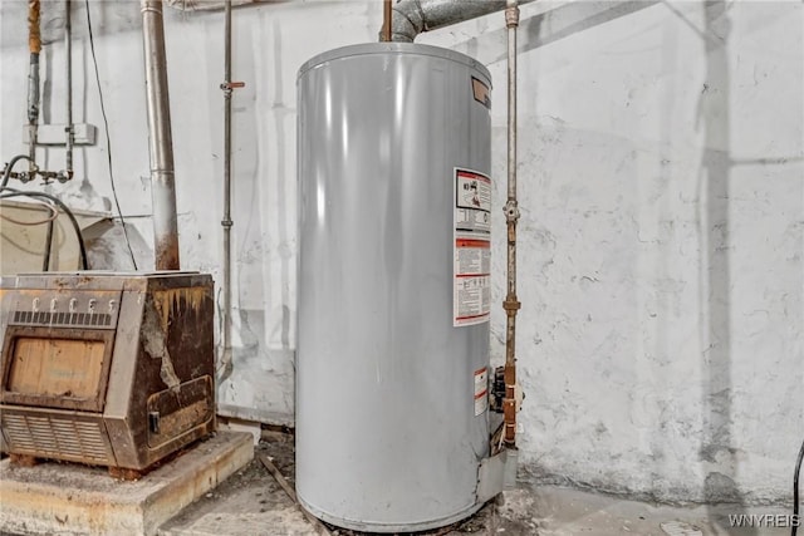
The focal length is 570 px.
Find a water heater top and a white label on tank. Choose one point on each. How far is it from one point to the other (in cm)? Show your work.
Water heater top: pixel (392, 50), depth ≈ 147.3 cm
White label on tank: pixel (471, 247), depth ≈ 156.5 cm
Offset in the image plane ≈ 54.6 cm
Depth offset = 156.5 - 147.3 = 9.2 cm
Straight-line distance = sqrt(offset in the image plane^2 + depth offset^2) = sqrt(54.6^2 + 9.2^2) = 55.4 cm
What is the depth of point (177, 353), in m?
1.78
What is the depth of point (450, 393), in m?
1.54
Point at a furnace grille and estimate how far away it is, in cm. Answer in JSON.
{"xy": [63, 319], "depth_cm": 168.3}
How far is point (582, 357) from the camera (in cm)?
208.4
